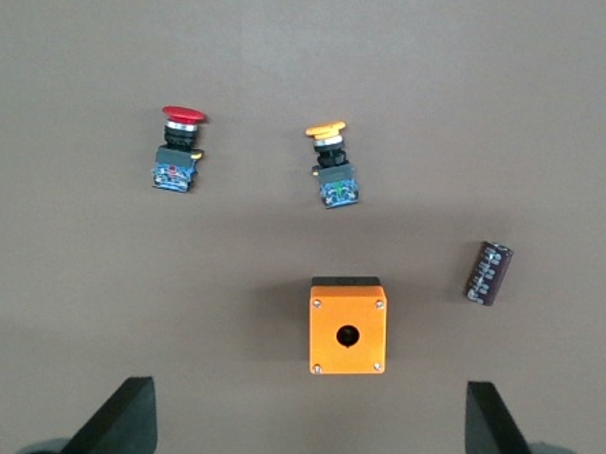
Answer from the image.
Does the orange box located at (349,328) appear on the left or right relative to the tool tip?
Options: left | right
=> right
What is the forward (approach-axis) distance from the jaw tips to the orange box located at (349,328)?
Options: 16.9cm | 34.3cm | 11.9cm | 24.1cm
=> 34.3cm
